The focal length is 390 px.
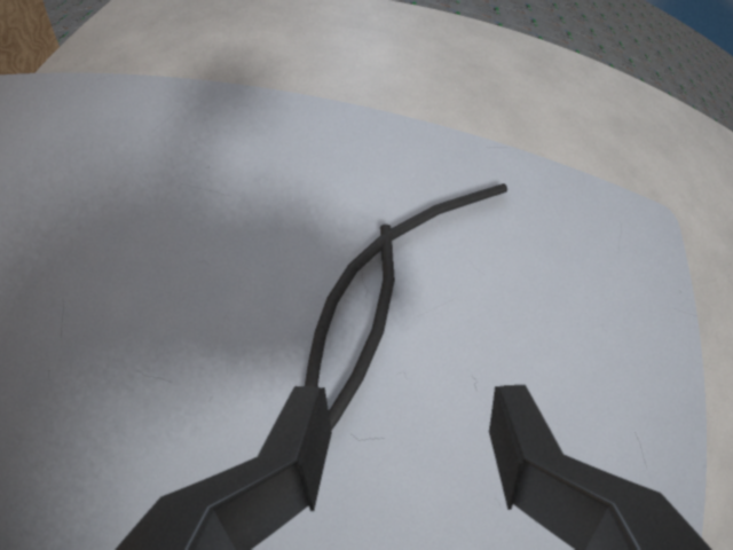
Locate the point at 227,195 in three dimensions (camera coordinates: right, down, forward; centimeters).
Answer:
(-7.4, -4.2, 19.7)

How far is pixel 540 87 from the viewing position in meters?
0.28

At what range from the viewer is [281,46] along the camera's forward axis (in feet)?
0.87

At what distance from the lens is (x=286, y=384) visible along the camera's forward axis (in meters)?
0.16

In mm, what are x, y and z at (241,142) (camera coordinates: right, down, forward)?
(-75, -77, 214)

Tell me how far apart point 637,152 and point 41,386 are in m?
0.43

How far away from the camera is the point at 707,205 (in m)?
0.24

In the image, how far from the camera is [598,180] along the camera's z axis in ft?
0.76

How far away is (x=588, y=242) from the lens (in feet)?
0.68

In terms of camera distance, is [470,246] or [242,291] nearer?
[242,291]

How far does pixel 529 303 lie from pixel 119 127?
0.895ft

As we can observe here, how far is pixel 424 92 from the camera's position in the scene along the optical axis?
25.2 cm

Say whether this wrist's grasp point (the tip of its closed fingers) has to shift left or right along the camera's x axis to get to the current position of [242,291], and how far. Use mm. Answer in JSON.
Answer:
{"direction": "left", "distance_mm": 68}

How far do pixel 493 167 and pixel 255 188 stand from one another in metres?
0.14

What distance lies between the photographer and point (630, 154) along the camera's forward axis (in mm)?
255

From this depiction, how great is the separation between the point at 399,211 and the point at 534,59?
0.23 metres

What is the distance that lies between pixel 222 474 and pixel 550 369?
15.4 centimetres

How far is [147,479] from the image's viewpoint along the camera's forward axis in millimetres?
133

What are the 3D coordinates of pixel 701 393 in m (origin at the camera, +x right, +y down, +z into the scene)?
(0.200, 0.073, 0.168)

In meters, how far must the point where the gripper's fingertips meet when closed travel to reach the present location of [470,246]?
0.12

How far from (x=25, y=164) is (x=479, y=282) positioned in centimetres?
30.8
